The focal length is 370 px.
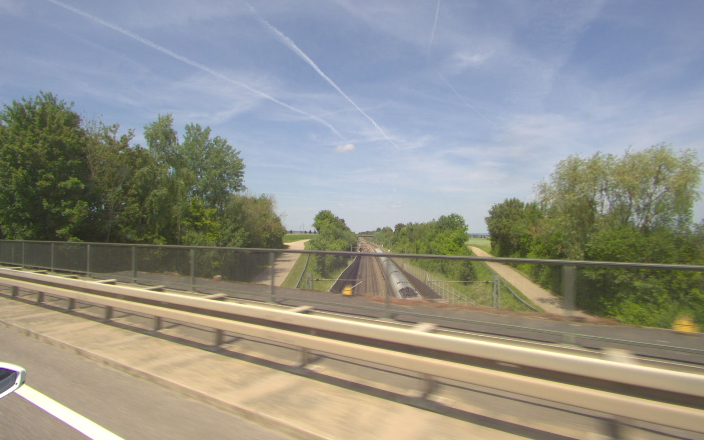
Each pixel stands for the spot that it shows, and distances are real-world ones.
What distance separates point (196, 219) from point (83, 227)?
18178 mm

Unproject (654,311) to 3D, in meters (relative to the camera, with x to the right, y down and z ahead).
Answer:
(19.94, 5.84, 24.21)

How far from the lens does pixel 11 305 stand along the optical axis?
700 centimetres

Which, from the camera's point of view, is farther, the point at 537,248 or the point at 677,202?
the point at 537,248

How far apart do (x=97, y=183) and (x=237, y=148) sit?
23.9 metres

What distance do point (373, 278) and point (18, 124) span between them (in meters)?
22.1

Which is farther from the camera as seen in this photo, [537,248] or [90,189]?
[537,248]

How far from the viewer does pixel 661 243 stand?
78.2 feet

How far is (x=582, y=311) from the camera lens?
30748 millimetres

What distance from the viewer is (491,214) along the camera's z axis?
64.3m

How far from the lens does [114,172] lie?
2401cm

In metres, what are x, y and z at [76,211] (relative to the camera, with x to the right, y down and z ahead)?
(-13.76, -0.39, 18.40)

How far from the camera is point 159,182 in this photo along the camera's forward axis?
2603cm

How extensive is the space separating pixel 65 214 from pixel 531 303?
35054mm

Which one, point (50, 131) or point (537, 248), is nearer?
point (50, 131)

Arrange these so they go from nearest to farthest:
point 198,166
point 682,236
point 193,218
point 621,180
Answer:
1. point 682,236
2. point 621,180
3. point 193,218
4. point 198,166

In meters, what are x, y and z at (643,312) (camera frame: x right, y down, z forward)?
(19.51, 5.97, 24.58)

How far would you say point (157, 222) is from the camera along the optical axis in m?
25.7

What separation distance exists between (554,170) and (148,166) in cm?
3222

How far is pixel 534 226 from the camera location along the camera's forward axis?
152 ft

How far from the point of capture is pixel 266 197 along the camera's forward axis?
248ft

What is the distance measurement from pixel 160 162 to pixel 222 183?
18.3 m

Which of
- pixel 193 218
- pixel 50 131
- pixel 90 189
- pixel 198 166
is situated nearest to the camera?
pixel 50 131
